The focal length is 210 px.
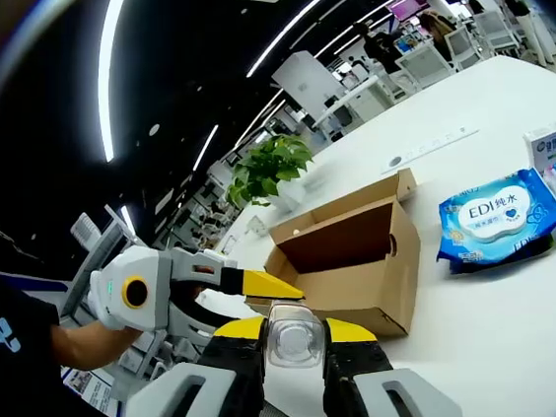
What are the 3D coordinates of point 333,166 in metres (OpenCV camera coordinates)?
(0.237, -0.184, 0.863)

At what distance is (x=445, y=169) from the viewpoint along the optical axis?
31.0cm

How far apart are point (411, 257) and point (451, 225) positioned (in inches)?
2.77

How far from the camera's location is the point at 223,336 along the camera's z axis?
0.076 meters

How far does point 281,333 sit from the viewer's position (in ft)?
0.289

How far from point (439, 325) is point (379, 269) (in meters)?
0.145

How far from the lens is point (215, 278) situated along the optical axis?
0.536 ft

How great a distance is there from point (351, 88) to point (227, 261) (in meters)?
5.650

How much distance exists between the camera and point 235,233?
59.85 inches

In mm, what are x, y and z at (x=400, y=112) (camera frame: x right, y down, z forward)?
(507, -417, 706)

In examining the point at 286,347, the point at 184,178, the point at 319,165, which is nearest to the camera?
the point at 286,347

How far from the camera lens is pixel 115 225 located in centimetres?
171.9

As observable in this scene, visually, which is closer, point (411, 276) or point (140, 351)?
point (411, 276)

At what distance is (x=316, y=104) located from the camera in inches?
202.56

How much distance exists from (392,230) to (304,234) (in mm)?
197

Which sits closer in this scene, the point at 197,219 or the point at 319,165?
the point at 319,165

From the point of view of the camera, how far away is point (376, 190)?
412 millimetres

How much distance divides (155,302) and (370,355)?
17.3cm

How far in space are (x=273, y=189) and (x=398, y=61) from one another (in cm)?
183.8

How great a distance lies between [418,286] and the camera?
0.708 ft

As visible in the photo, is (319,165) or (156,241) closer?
(319,165)

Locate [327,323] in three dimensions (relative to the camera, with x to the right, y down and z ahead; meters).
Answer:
(0.024, 0.058, 0.091)

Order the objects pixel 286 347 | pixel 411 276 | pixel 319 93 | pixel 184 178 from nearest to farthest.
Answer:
pixel 286 347
pixel 411 276
pixel 319 93
pixel 184 178
